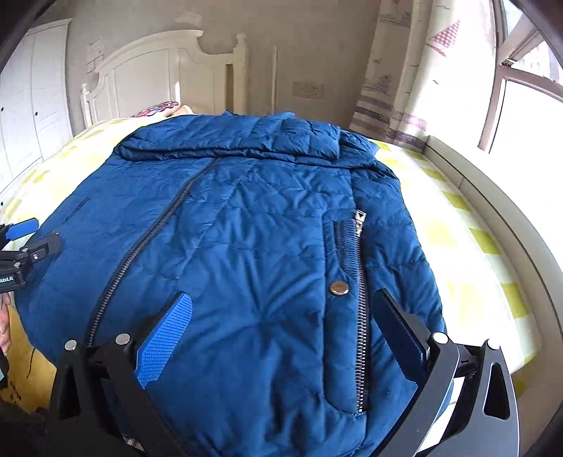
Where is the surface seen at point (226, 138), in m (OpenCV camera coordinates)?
(-0.087, -0.143, 0.303)

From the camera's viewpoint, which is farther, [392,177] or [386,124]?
[386,124]

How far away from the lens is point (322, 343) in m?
0.116

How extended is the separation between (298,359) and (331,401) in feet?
0.109

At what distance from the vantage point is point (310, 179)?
25.3cm

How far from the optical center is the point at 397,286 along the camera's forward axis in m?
0.144

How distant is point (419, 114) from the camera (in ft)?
1.427

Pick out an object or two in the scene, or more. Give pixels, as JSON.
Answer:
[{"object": "window sill", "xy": [493, 211]}, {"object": "white wardrobe", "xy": [32, 105]}, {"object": "curtain", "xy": [405, 70]}]

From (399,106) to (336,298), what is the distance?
0.604m

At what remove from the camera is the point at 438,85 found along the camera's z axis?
35.2cm

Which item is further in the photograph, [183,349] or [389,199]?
[389,199]

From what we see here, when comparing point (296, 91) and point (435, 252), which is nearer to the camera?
point (435, 252)

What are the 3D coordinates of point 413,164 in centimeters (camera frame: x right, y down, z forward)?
(29.9, -15.4, 41.4)

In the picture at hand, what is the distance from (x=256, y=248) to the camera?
165mm

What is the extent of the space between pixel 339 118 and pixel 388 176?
103.7cm

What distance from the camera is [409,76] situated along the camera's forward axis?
404 mm

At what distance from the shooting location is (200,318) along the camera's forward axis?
0.391 ft

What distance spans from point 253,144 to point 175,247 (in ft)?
0.649
